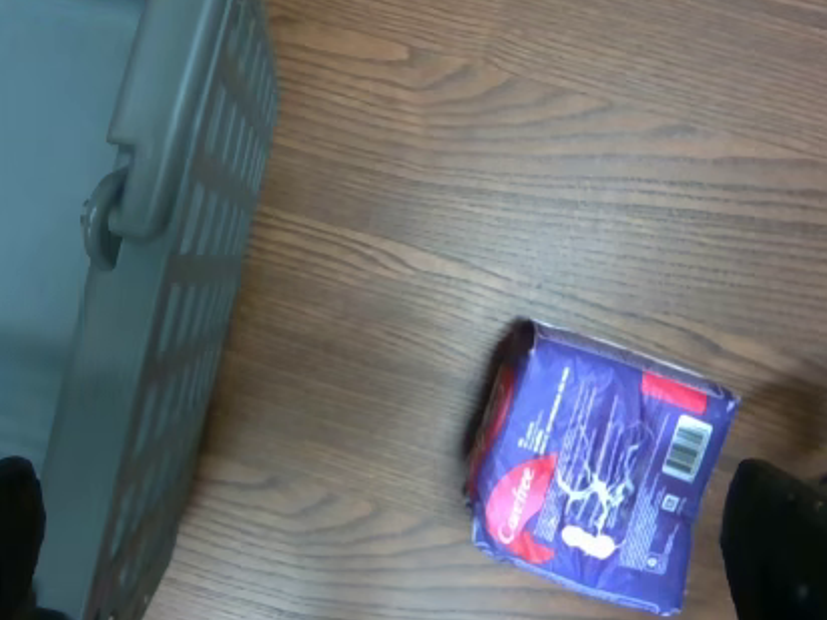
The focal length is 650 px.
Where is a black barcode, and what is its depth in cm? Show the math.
Pixel: (693, 434)
Opposite edges: (678, 476), (697, 419)
Span in the image = sqrt((697 - 678)^2 + (476 - 419)^2) = 60 px
Actual span ≈ 3.2 cm
Depth = focal length * actual span / span in the image = 650 * 3.2 / 60 = 34.7 cm
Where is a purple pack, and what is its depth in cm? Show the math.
Pixel: (607, 424)
Opposite edges: (560, 583), (628, 352)
Span in the image = sqrt((628 - 560)^2 + (583 - 352)^2) = 241 px
Actual span ≈ 13.0 cm
Depth = focal length * actual span / span in the image = 650 * 13.0 / 241 = 35.1 cm
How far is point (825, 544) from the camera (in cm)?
7.0
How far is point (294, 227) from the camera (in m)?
0.417
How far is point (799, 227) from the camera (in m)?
0.404
